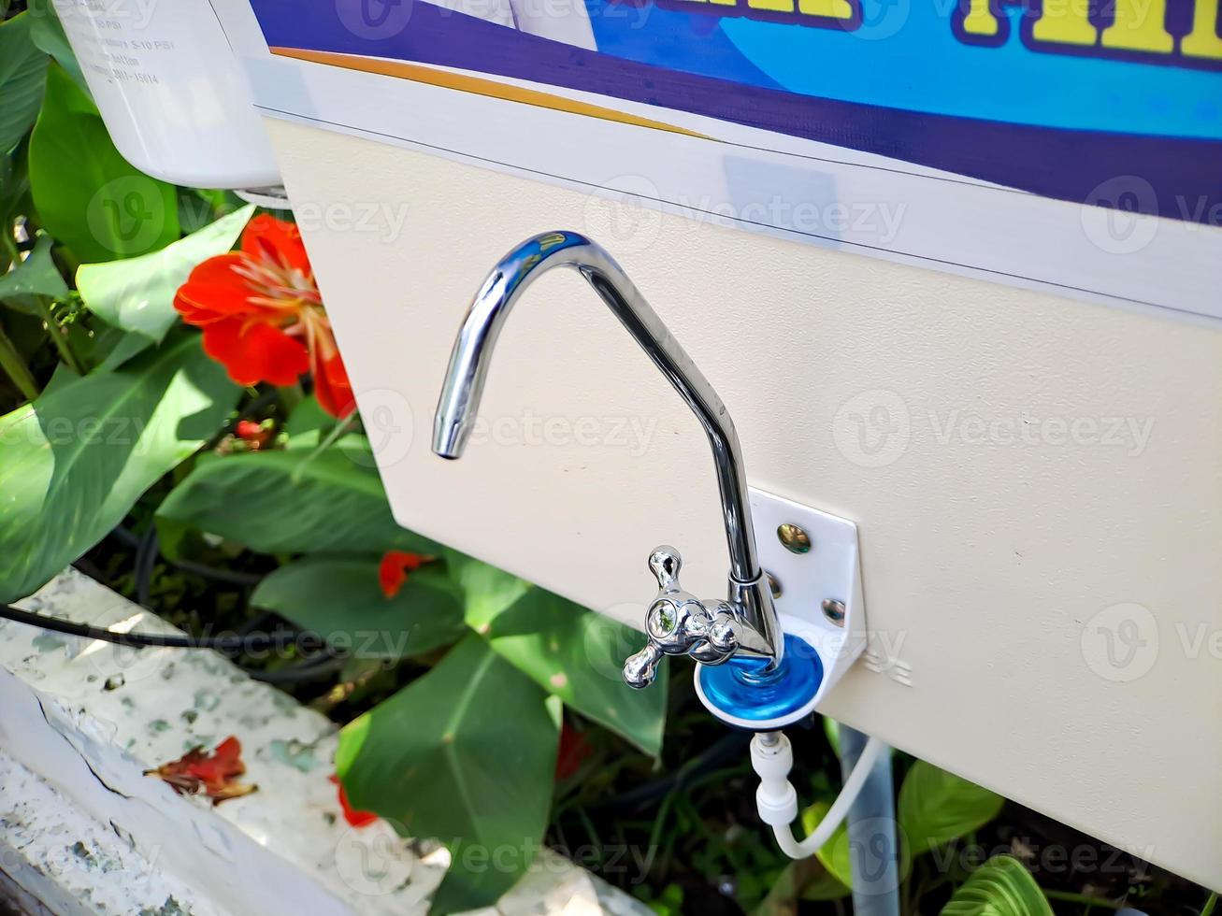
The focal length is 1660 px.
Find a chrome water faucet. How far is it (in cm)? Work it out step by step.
Pixel: (679, 367)
Edges: (506, 254), (767, 668)
Span in pixels = sqrt((767 - 506)^2 + (668 - 254)^2) = 489 px
Real span ≈ 18.5 cm
Depth = focal length * real span / span in pixels = 1660 * 18.5 / 489 = 62.8 cm
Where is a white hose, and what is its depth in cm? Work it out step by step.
Pixel: (786, 794)
Edges: (755, 794), (860, 792)
Span in pixels = sqrt((860 - 755)^2 + (794 - 792)^2) = 105 px
Real span ≈ 4.9 cm
Depth = focal length * real span / span in pixels = 1660 * 4.9 / 105 = 77.5 cm
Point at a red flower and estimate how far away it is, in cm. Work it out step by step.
Pixel: (266, 314)
Edges: (222, 255), (339, 414)
Span in pixels = sqrt((339 - 222)^2 + (414 - 255)^2) = 197 px
Real span ≈ 11.5 cm
Depth = focal length * real span / span in pixels = 1660 * 11.5 / 197 = 96.9 cm
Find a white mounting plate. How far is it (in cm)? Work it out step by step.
Pixel: (808, 593)
Edges: (803, 717), (811, 507)
Span in pixels = sqrt((811 - 803)^2 + (717 - 507)^2) = 210 px
Real span ≈ 8.9 cm
Depth = focal length * real span / span in pixels = 1660 * 8.9 / 210 = 70.4 cm
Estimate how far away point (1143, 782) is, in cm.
65.4
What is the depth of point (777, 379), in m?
0.658
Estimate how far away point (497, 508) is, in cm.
82.0
